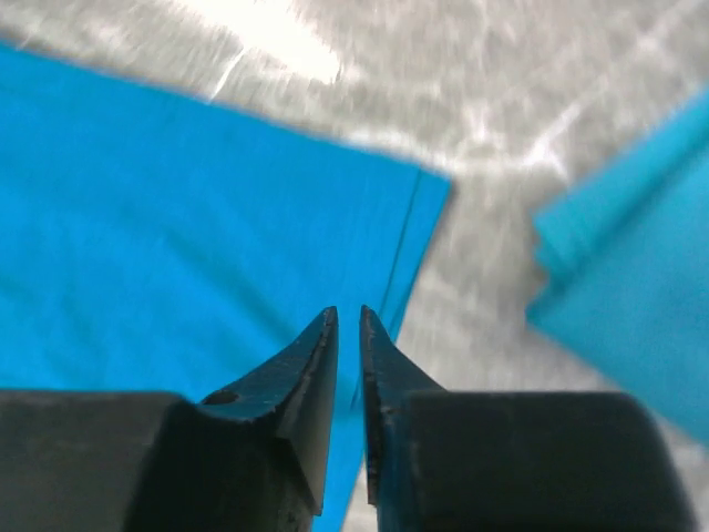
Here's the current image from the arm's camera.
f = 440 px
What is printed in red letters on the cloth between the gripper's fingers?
There are no red letters on that cloth; it is plain.
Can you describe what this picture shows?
A black two-fingered gripper is held above a blue cloth, with a teal folded cloth to the right, on a grey surface with pale veins.
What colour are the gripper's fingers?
The gripper's fingers are black.
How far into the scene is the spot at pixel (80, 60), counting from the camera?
19.7 cm
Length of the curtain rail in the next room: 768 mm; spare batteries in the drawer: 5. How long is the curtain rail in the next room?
768 mm.
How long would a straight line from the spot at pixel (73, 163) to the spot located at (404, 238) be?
16.4 cm
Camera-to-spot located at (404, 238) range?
20.1 cm
